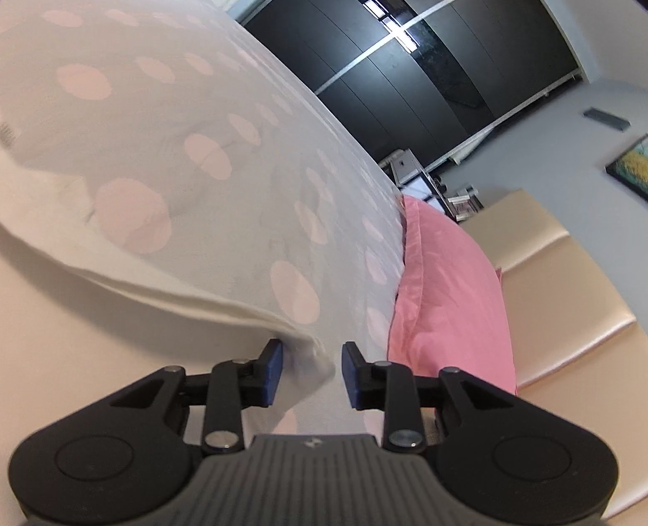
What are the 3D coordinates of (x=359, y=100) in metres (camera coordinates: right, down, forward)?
(0.251, -1.133, 1.970)

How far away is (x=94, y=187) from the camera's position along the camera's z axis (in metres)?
0.19

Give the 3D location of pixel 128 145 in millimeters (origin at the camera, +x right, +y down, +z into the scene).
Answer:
(-184, -113, 239)

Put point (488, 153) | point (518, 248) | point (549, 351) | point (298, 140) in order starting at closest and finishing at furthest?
point (298, 140), point (549, 351), point (518, 248), point (488, 153)

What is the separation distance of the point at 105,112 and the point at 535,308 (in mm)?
1162

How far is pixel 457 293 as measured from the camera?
1.998 ft

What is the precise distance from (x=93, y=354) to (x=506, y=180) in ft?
6.61

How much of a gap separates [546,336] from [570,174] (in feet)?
3.40

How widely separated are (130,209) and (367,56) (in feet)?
6.98

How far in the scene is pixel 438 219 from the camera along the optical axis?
91.6 cm

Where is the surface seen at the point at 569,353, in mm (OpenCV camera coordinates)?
(717, 253, 675)

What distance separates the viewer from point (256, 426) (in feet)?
0.60

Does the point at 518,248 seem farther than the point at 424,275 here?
Yes

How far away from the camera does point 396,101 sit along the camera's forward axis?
194.9 centimetres

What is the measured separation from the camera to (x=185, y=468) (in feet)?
0.14

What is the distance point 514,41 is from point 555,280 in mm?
1892

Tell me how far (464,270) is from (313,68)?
1.83 metres

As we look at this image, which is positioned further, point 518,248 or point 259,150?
point 518,248

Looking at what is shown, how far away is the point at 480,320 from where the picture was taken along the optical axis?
58.7cm

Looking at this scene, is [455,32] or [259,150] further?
[455,32]

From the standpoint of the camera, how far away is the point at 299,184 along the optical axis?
0.51 m

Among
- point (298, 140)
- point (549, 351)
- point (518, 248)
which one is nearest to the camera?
point (298, 140)

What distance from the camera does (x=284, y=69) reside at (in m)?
1.00
